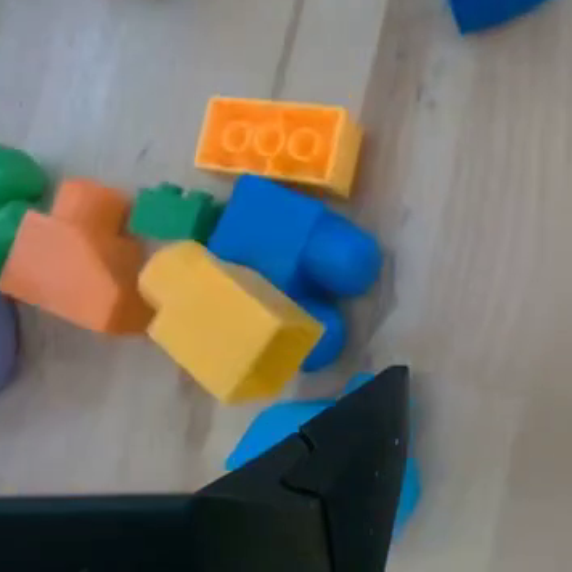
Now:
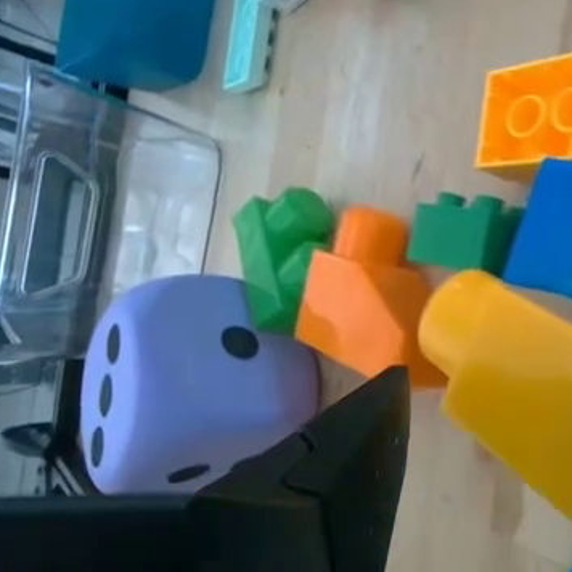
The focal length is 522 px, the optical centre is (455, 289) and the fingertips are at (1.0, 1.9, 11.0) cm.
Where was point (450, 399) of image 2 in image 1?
[158, 328]
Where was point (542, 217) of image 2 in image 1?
[237, 214]
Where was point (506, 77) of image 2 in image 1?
[225, 105]
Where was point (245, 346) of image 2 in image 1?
out of view
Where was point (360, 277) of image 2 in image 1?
[79, 241]
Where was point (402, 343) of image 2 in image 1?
[118, 299]
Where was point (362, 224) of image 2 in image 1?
[83, 195]
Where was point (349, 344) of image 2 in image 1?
[62, 298]
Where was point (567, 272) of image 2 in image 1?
[254, 253]
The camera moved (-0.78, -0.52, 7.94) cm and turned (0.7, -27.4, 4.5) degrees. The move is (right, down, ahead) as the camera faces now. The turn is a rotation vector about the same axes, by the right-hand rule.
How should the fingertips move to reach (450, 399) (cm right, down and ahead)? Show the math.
In image 1: (158, 328)
Lens distortion: small
Corrected for the turn = (158, 328) rotated by (-0.7, 27.4, -4.5) degrees = (438, 340)
Parallax in y = 340 - 399 = -59 px
Pixels from centre = 340 - 289 = 51 px
Depth = (focal length * move down - pixels from centre * move ahead) / parallax = (522 * (-0.52) - 51 * 7.94) / (-59) = (-271.44 - 404.94) / (-59) = -676.38 / (-59) = 11.5 cm
Right of the camera = (x - centre x) * depth / focal length = (450 - 455) * 11.5 / 522 = -0.1 cm
Down from the camera = (y - centre y) * depth / focal length = (399 - 289) * 11.5 / 522 = 2.4 cm
From the fingertips = (right, down, depth) - fingertips = (-0.1, 2.4, 11.5) - (1.0, 1.9, 11.0) = (-1.1, 0.5, 0.5) cm
Between the fingers? yes
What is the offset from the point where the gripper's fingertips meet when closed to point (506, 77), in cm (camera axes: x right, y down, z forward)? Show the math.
In image 1: (225, 105)
Lens distortion: small
Corrected for the turn = (225, 105) rotated by (-0.7, 27.4, -4.5) degrees = (476, 136)
Parallax in y = 136 - 77 = 59 px
Pixels from centre = 136 - 289 = -153 px
Depth = (focal length * move down - pixels from centre * move ahead) / parallax = (522 * (-0.52) - (-153) * 7.94) / 59 = (-271.44 - (-1214.82)) / 59 = 943.38 / 59 = 16.0 cm
Right of the camera = (x - centre x) * depth / focal length = (506 - 455) * 16.0 / 522 = 1.6 cm
Down from the camera = (y - centre y) * depth / focal length = (77 - 289) * 16.0 / 522 = -6.5 cm
From the fingertips = (right, down, depth) - fingertips = (1.6, -6.5, 16.0) - (1.0, 1.9, 11.0) = (0.6, -8.4, 5.0) cm
Between the fingers? no
